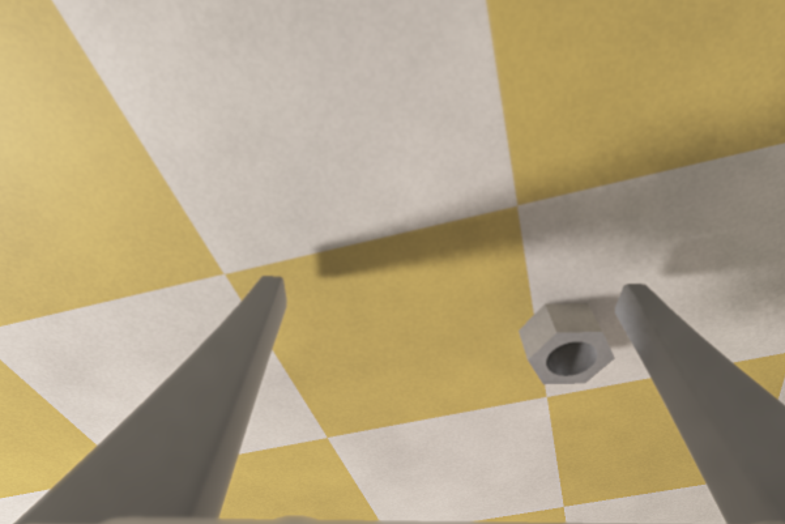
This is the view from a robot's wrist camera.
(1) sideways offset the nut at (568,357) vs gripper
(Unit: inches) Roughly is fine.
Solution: That's 1 inch right.
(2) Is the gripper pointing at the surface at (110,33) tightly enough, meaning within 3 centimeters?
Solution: no
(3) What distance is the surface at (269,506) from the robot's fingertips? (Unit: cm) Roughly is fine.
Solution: It's 11 centimeters.
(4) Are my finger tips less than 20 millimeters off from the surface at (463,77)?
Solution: no
